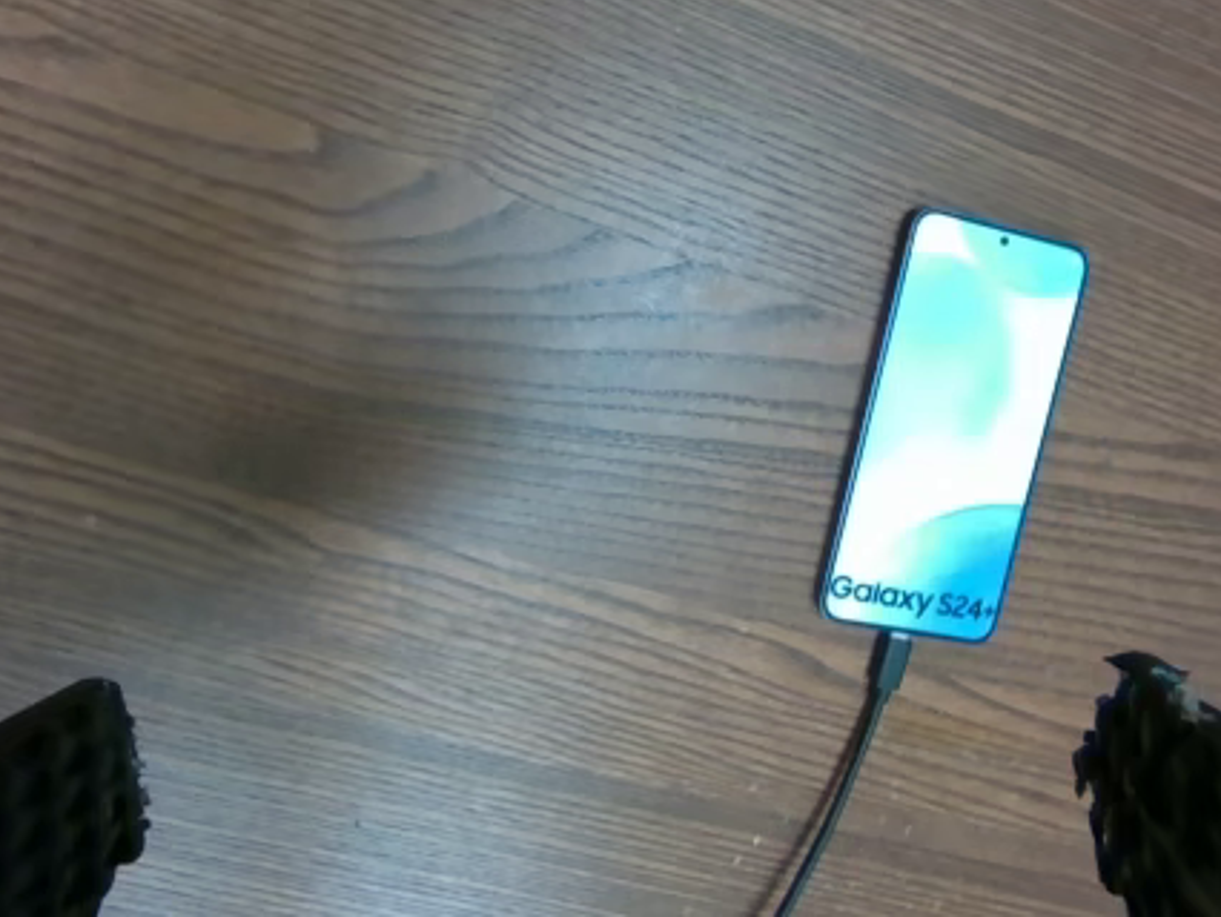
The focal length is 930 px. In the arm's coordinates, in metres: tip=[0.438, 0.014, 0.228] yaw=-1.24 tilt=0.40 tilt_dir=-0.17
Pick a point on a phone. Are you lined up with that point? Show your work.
Phone: pixel (981, 310)
Where the gripper would land: (446, 430)
Gap right in the image ≈ 0.193 m
Gap up in the image ≈ 0.044 m
Image right, in the arm's axes = (cos(yaw), sin(yaw)) = (cos(-1.24), sin(-1.24)) = (0.325, -0.946)
Image up, in the arm's axes = (-sin(yaw), cos(yaw)) = (0.946, 0.325)
Move = gap right · image right + gap up · image up = 0.193 · (0.325, -0.946) + 0.044 · (0.946, 0.325) = (0.104, -0.168) m
New position = tip + move = (0.438, 0.014) + (0.104, -0.168) = (0.542, -0.154) m
Distance to move = √(0.104² + (-0.168)²) = 0.198 m
Lined up (within 0.02 m)? 0.198 ≥ 0.02, so no
